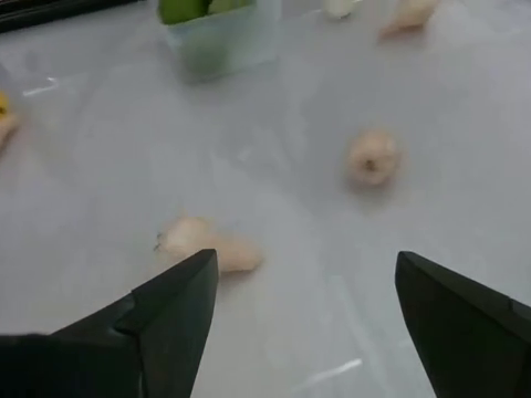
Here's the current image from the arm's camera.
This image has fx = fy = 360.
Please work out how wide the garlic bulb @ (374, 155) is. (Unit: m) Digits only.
0.036
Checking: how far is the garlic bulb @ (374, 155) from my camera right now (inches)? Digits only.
10.0
